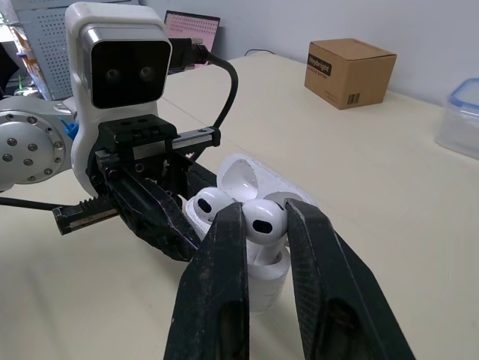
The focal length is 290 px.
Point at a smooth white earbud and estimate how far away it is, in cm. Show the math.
Position in the image: (212, 199)
Opposite edges: (197, 215), (222, 190)
Size in pixels = sqrt((222 - 197)^2 + (215 - 190)^2) = 35 px
True size: about 1.5 cm
Depth = focal length * true size / size in pixels = 290 * 1.5 / 35 = 12.4 cm
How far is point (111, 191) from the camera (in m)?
0.153
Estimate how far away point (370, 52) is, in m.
0.542
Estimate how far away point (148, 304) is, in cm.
25.4
